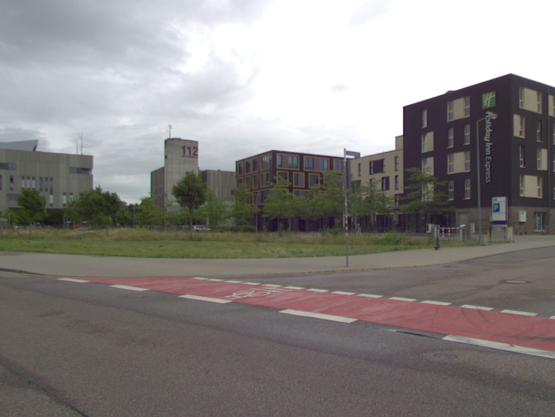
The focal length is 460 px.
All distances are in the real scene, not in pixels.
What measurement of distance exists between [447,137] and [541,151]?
10.1m

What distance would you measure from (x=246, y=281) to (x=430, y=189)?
1845 inches

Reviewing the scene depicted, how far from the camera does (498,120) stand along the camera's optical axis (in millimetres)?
46180

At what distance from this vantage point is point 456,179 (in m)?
50.9

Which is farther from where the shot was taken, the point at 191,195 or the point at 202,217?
the point at 202,217

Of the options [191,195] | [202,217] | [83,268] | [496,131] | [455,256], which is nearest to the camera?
[83,268]

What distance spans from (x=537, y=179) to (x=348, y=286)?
4595cm

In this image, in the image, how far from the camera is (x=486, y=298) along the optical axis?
807cm

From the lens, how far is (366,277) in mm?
11711

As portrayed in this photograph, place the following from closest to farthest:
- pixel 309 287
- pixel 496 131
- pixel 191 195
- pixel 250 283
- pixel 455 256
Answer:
pixel 309 287
pixel 250 283
pixel 455 256
pixel 191 195
pixel 496 131

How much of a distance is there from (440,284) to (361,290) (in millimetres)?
2056

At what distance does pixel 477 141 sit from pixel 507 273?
4079 centimetres

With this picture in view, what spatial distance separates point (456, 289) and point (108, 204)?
141ft

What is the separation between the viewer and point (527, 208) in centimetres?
4612

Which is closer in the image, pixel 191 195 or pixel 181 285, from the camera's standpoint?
pixel 181 285

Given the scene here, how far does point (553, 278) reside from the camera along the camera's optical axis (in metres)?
10.5

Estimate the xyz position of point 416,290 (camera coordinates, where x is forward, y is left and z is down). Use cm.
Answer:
(908, -283, 163)

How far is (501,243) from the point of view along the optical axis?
2753cm

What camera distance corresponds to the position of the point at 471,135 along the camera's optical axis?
49130 millimetres

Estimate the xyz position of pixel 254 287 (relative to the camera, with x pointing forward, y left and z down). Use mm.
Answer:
(10464, 511, 1747)

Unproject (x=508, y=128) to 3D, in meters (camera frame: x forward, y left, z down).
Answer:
(45.04, -23.67, -7.95)

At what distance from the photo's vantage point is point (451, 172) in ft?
171

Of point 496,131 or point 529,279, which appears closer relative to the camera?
point 529,279
